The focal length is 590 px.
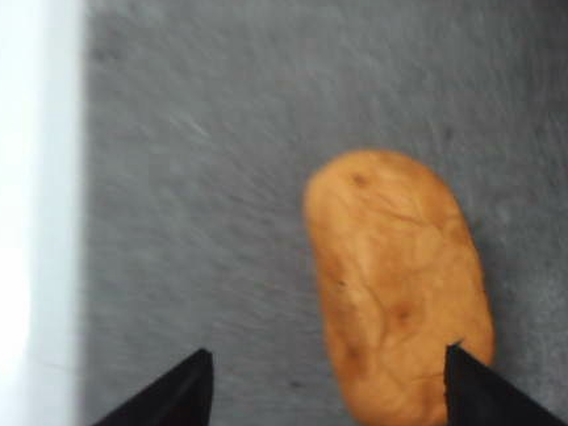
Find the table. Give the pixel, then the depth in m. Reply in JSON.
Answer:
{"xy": [226, 109], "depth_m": 0.237}

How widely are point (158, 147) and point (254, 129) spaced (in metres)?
0.037

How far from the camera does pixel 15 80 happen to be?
242 millimetres

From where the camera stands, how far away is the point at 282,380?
0.205m

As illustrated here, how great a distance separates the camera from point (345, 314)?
0.560 feet

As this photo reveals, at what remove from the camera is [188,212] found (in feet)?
0.735

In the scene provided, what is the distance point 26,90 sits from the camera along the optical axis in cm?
24.1

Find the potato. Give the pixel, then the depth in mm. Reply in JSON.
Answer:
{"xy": [396, 287], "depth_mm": 168}

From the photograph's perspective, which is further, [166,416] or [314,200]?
[314,200]

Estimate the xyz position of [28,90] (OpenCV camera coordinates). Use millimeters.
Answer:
(-99, -48, 241)

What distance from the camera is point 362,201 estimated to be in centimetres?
17.8

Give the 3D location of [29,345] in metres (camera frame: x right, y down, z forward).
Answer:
(-0.086, 0.045, 0.209)

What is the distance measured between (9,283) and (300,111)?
0.123 m

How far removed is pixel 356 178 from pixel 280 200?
49mm

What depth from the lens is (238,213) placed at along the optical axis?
22.4cm

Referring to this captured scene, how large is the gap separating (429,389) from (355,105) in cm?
12.0

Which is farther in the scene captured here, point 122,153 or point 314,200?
point 122,153

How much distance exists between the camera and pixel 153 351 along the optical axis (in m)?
0.208
